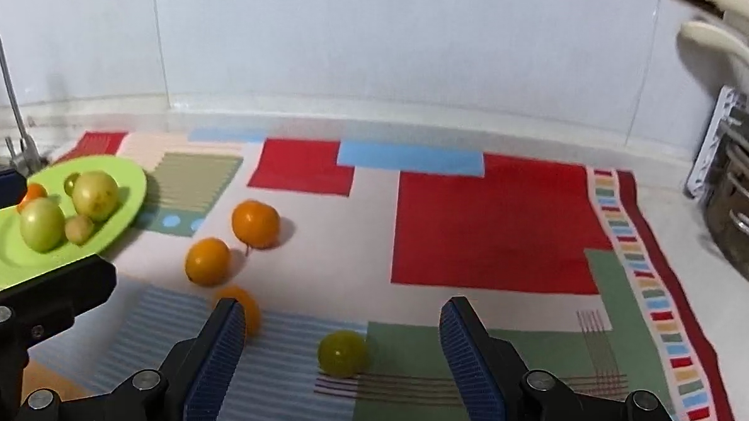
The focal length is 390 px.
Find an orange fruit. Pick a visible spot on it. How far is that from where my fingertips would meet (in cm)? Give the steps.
Where the fingertips would meet: at (345, 305), depth ≈ 12.9 cm
Orange fruit: at (254, 221), depth ≈ 28.9 cm
Ahead = object depth − fingertip depth = 28.9 − 12.9 = 16.0 cm
Right of the fingertips ≈ -6.7 cm
Down from the fingertips ≈ -1.9 cm
Distance = √(ahead² + right² + down²) = √(16.0² + (-6.7)² + (-1.9)²) = 17.4 cm
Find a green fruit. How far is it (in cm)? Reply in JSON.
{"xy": [41, 221], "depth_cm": 26.8}
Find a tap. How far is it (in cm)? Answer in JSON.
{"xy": [27, 159], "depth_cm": 41.7}
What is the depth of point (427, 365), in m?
0.22
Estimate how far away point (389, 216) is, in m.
0.34
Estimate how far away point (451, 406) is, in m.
0.20
